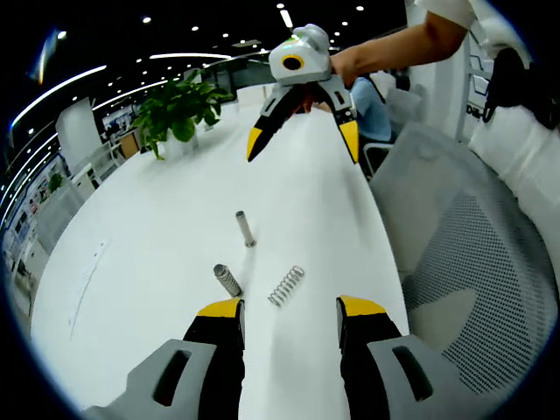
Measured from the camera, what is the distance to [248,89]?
48.39 inches

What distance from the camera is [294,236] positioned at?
266 millimetres

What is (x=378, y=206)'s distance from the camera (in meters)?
0.320

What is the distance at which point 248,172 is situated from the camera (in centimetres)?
41.8

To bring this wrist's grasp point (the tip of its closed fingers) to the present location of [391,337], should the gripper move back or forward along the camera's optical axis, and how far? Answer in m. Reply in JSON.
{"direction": "back", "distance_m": 0.057}

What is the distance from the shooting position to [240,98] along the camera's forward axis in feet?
4.146

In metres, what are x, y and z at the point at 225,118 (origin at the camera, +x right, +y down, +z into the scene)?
(-0.374, -0.570, 0.964)

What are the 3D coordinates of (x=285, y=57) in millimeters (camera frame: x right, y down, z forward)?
(-2, -192, 168)

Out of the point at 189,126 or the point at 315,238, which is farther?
the point at 189,126

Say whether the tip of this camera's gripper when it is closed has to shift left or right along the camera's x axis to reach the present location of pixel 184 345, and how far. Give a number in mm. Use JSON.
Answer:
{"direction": "left", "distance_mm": 48}

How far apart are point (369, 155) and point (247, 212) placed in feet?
2.939

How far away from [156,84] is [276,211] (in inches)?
255.14

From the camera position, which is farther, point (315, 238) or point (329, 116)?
point (329, 116)

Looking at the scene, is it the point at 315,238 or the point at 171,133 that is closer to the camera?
the point at 315,238

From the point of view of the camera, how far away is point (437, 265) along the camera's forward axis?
0.187 meters

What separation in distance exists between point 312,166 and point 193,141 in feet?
1.533

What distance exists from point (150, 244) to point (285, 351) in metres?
0.293

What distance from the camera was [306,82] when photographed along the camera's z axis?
0.213 meters

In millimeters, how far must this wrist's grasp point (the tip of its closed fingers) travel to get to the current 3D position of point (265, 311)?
92

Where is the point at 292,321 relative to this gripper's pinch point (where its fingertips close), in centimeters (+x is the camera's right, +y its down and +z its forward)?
(0.2, 5.8, 6.0)

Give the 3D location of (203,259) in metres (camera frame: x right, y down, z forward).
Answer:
(-0.123, 0.067, 0.246)

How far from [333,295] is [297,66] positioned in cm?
28.4

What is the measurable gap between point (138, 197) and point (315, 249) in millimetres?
507

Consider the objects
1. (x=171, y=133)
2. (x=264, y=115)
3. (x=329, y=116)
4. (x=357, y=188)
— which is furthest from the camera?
(x=329, y=116)

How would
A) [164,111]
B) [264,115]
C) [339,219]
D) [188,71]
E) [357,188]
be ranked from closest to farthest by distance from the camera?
[264,115]
[339,219]
[357,188]
[164,111]
[188,71]

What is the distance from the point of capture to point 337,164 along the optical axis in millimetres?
411

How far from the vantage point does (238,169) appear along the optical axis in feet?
1.432
